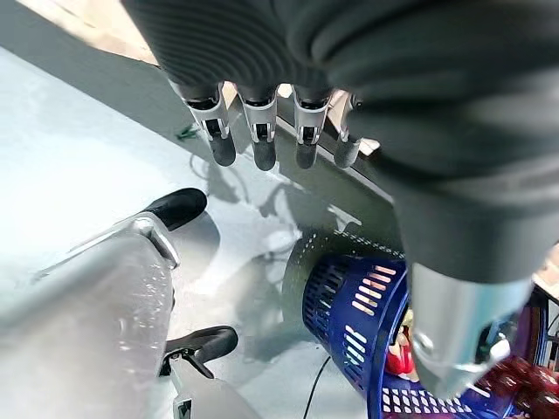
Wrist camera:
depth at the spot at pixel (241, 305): 26.0 inches
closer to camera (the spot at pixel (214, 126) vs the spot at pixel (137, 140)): the spot at pixel (214, 126)
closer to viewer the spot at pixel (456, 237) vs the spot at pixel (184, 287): the spot at pixel (456, 237)
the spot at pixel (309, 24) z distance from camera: 2.0 inches
